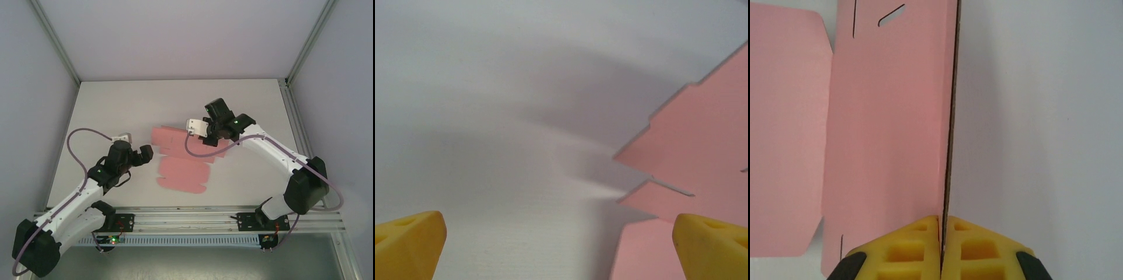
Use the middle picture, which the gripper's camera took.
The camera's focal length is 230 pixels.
Q1. Measure the sideways offset of the pink card at (701, 146) from the jaws.
A1. 3.1 inches right

Q2. What distance is the pink card at (701, 146) from the camera at?
A2. approximately 5.1 inches

Q3. Does the robot need to move its hand up or down, as its camera sees things, to point at the pink card at (701, 146)?
A3. up

